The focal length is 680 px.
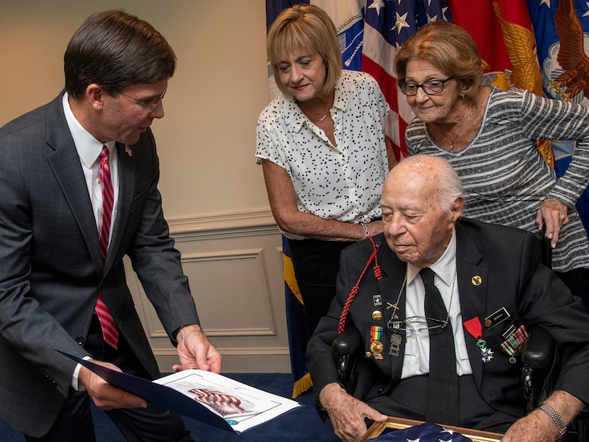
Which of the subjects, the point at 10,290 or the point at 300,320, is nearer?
the point at 10,290

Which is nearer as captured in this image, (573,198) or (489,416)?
(489,416)

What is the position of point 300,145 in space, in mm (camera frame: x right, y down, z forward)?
(26, -307, 2766)

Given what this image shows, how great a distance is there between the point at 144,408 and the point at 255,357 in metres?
2.26

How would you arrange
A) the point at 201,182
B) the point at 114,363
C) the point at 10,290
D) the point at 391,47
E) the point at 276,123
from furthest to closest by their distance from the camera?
the point at 201,182
the point at 391,47
the point at 276,123
the point at 114,363
the point at 10,290

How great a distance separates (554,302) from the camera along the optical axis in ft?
6.95

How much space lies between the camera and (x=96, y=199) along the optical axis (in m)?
2.08

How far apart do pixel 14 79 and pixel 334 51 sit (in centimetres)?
279

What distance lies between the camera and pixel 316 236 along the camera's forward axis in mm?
2781

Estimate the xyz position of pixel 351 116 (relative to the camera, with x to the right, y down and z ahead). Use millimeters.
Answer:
(233, -425, 2794)

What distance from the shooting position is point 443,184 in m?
2.13

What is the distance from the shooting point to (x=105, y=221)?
6.87 ft

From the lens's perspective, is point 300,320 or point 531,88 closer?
point 531,88

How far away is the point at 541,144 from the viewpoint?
327 centimetres

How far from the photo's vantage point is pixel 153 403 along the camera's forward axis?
1726mm

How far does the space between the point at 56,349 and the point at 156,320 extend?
2.85 m

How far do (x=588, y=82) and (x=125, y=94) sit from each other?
7.58ft

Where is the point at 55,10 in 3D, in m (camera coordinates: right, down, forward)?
(-1.54, -1.36, 4.41)

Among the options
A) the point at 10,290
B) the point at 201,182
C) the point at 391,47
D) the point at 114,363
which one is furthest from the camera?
the point at 201,182

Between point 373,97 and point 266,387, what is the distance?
212cm

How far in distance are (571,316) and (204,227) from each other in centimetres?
270

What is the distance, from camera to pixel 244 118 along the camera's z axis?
4.18 meters

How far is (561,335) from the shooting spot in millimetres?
2063
